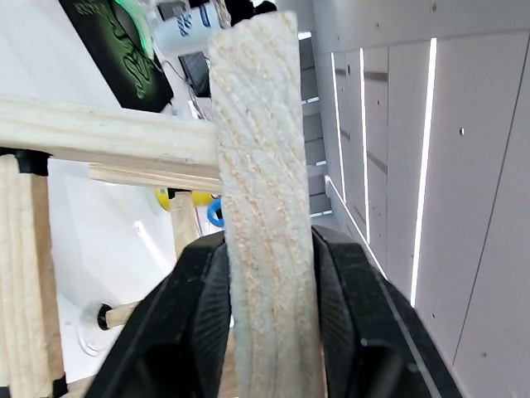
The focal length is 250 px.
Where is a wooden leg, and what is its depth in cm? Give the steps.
Position in the image: (265, 182)
Endpoints: (223, 210), (308, 204)
Span in the image = √((308 - 223)² + (210 - 204)²) = 85 px
Physical span ≈ 2.5 cm
Depth = focal length × physical span / span in the image = 250 × 2.5 / 85 = 7.4 cm
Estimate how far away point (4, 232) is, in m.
0.10
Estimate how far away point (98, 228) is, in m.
0.31
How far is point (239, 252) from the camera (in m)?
0.07
